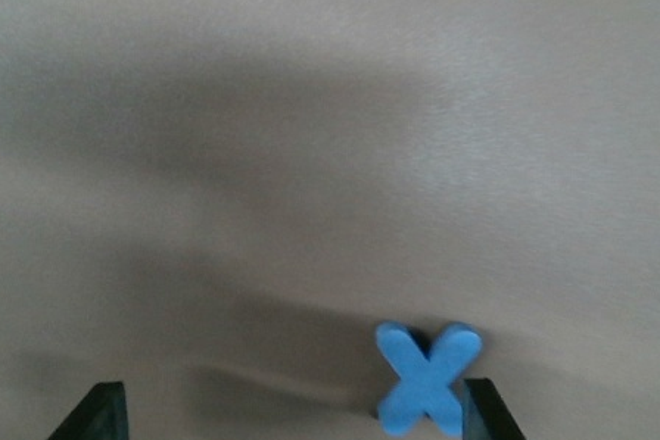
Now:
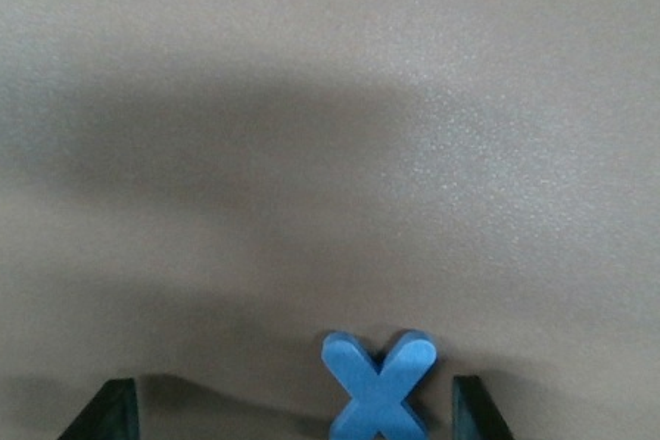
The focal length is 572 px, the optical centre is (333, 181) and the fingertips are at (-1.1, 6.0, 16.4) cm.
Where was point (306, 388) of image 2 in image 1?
[359, 370]
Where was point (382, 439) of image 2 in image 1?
[428, 419]
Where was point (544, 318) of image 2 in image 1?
[575, 315]
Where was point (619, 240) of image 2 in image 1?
[646, 247]
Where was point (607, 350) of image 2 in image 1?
[630, 346]
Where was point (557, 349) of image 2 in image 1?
[585, 343]
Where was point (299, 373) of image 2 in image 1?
[354, 356]
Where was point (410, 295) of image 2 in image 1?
[451, 286]
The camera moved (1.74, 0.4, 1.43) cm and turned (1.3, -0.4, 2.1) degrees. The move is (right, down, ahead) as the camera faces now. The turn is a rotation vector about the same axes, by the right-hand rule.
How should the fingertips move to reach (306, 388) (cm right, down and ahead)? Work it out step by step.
Same point in image 1: (359, 370)
Lens distortion: small
Without the rotation = (359, 370) rotated by (-1.3, 0.4, -2.1) degrees = (370, 383)
Disparity in x = 370 - 306 = 64 px
Pixels from centre = 370 - 333 = 37 px
Depth = (focal length * move right - pixels from centre * move ahead) / disparity = (572 * 1.74 - 37 * 1.43) / 64 = (995.28 - 52.91) / 64 = 942.37 / 64 = 14.7 cm
Right of the camera = (x - centre x) * depth / focal length = (306 - 333) * 14.7 / 572 = -0.7 cm
Down from the camera = (y - centre y) * depth / focal length = (388 - 181) * 14.7 / 572 = 5.3 cm
From the fingertips = (right, down, depth) - fingertips = (-0.7, 5.3, 14.7) - (-1.1, 6.0, 16.4) = (0.4, -0.7, -1.7) cm
Between the fingers? yes
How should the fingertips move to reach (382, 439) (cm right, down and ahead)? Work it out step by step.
Same point in image 1: (428, 419)
Lens distortion: small
Without the rotation = (428, 419) rotated by (-1.3, 0.4, -2.1) degrees = (442, 431)
Disparity in x = 442 - 382 = 60 px
Pixels from centre = 442 - 333 = 109 px
Depth = (focal length * move right - pixels from centre * move ahead) / disparity = (572 * 1.74 - 109 * 1.43) / 60 = (995.28 - 155.87) / 60 = 839.41 / 60 = 14.0 cm
Right of the camera = (x - centre x) * depth / focal length = (382 - 333) * 14.0 / 572 = 1.2 cm
Down from the camera = (y - centre y) * depth / focal length = (439 - 181) * 14.0 / 572 = 6.3 cm
From the fingertips = (right, down, depth) - fingertips = (1.2, 6.3, 14.0) - (-1.1, 6.0, 16.4) = (2.3, 0.3, -2.4) cm
Between the fingers? maybe
